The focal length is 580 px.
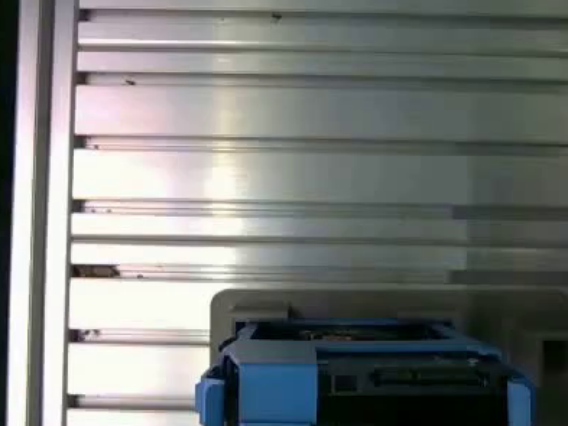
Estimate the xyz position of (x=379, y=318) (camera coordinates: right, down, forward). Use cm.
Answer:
(5.6, 6.2, 33.4)

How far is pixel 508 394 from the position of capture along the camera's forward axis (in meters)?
0.19

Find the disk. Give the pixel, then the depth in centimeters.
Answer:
(367, 377), 19.5 centimeters

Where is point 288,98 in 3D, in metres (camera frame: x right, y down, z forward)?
(0.003, -0.071, 0.361)

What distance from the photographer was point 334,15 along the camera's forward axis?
365 millimetres

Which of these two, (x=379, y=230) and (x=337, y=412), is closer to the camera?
(x=337, y=412)

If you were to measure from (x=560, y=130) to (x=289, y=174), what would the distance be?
0.562 feet

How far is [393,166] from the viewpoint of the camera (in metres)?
0.36

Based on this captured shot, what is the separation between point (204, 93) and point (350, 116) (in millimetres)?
92

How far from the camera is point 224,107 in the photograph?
1.188ft

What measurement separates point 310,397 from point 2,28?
50.68 inches

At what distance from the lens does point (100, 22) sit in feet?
1.21

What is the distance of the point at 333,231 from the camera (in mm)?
354

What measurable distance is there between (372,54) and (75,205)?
0.21 metres

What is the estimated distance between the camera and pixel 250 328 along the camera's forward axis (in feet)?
0.94

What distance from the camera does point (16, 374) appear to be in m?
0.35

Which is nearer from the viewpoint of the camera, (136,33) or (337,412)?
(337,412)
